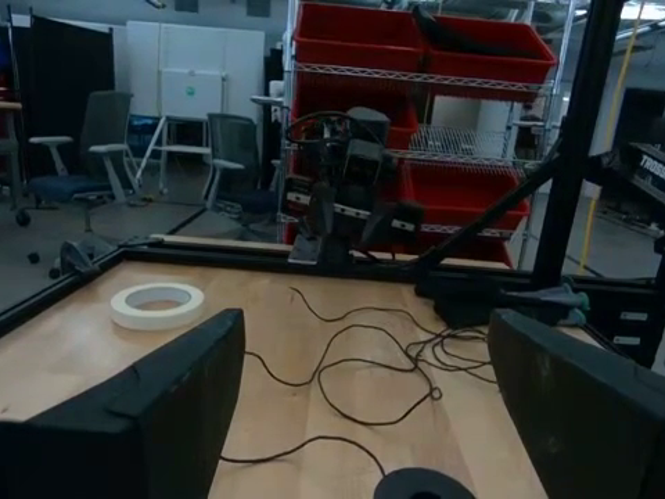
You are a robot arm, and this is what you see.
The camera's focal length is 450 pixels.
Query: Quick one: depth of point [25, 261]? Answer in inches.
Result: 110.8in.
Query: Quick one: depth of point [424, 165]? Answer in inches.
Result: 82.1in.
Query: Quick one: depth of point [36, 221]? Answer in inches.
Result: 146.3in.
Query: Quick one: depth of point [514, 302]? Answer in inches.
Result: 24.5in.
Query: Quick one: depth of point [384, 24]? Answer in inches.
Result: 68.8in.
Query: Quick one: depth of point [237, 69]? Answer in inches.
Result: 173.8in.
